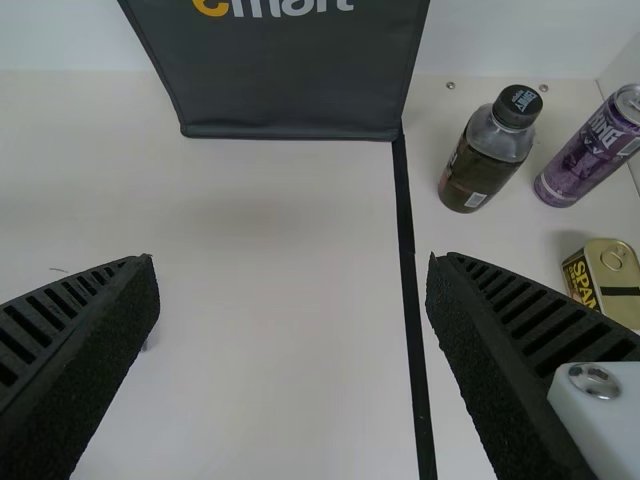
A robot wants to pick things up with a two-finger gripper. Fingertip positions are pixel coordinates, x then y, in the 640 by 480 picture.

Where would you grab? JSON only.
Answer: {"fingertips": [[470, 100], [550, 136]]}

